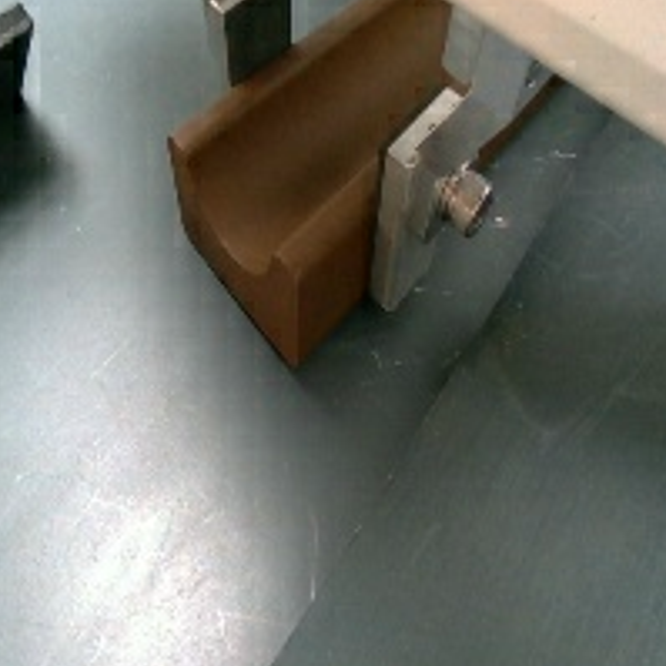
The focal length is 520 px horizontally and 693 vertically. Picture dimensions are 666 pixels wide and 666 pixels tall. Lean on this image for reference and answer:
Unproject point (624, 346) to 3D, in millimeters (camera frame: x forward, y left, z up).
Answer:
(109, -58, -2)

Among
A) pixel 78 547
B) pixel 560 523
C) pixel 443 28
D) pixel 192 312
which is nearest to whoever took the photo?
pixel 560 523

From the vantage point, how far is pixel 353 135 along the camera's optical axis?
14.0 cm

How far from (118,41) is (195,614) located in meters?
0.145

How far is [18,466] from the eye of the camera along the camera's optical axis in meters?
0.118

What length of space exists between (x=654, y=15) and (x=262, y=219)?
0.086 metres

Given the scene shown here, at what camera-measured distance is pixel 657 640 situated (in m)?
0.075

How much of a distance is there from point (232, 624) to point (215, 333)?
54 millimetres

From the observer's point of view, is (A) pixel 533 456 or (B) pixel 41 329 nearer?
(A) pixel 533 456

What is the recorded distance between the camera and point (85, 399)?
125 millimetres

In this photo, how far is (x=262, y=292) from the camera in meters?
0.119

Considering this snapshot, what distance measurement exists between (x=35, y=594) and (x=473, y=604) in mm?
89

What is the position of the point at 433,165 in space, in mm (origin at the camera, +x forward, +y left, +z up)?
(106, -20, 25)

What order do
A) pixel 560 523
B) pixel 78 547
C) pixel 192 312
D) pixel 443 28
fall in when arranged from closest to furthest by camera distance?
pixel 560 523, pixel 78 547, pixel 192 312, pixel 443 28

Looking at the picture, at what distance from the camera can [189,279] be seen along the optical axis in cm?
14.2

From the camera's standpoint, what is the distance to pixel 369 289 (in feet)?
0.440

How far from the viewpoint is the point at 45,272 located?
0.450 feet

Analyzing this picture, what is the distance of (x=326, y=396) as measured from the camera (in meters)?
0.134

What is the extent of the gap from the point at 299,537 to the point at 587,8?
0.309 feet

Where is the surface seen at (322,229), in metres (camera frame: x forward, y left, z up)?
(0.113, 0.002, 0.017)

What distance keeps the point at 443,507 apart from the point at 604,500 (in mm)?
28

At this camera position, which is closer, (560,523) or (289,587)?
(560,523)

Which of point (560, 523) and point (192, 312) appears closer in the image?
point (560, 523)
